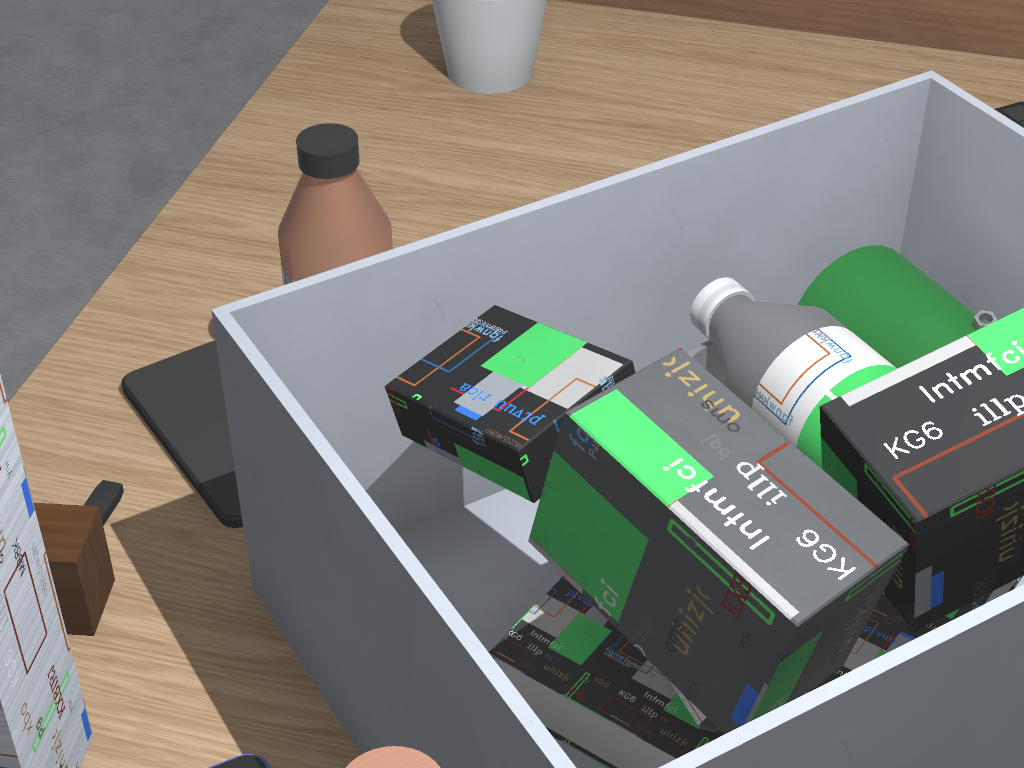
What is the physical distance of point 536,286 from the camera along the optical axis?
0.797 meters

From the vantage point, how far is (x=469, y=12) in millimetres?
1137

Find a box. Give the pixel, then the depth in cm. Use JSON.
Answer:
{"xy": [501, 396], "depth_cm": 69.0}

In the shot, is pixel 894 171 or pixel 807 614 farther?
pixel 894 171

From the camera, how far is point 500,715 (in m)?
0.556

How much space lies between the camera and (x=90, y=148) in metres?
2.298

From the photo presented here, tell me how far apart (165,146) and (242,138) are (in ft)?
3.957

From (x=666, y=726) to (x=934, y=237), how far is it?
1.102ft

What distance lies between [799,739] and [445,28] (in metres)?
0.724

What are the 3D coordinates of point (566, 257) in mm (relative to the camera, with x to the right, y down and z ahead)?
(26, -60, 797)

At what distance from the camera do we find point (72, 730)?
0.723m

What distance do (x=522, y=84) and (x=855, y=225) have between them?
36.8cm

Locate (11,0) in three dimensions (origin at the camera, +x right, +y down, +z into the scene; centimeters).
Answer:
(-78.7, -60.3, 263.7)

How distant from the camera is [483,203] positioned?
1079mm

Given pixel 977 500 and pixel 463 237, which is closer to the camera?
pixel 977 500

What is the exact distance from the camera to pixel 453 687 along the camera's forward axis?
0.591 meters

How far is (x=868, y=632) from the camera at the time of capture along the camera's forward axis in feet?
2.458

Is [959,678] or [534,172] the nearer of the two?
[959,678]
